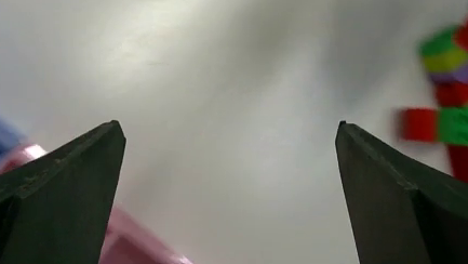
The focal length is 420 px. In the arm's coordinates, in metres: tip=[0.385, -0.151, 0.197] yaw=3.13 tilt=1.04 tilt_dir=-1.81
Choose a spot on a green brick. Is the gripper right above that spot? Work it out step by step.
Green brick: pixel (457, 123)
Spot straight below the gripper: (150, 136)
Error right in the picture ≈ 0.266 m
Error up in the picture ≈ 0.008 m
Picture right, in the arm's axes = (cos(yaw), sin(yaw)) = (cos(3.13), sin(3.13)) = (-1.000, 0.012)
Picture up, in the arm's axes = (-sin(yaw), cos(yaw)) = (-0.012, -1.000)
Move = error right · picture right + error up · picture up = 0.266 · (-1.000, 0.012) + 0.008 · (-0.012, -1.000) = (-0.266, -0.005) m
Target = tip + move = (0.385, -0.151) + (-0.266, -0.005) = (0.119, -0.156) m
Distance to move = √((-0.266)² + (-0.005)²) = 0.266 m
Lined up (within 0.02 m)? 0.266 ≥ 0.02, so no
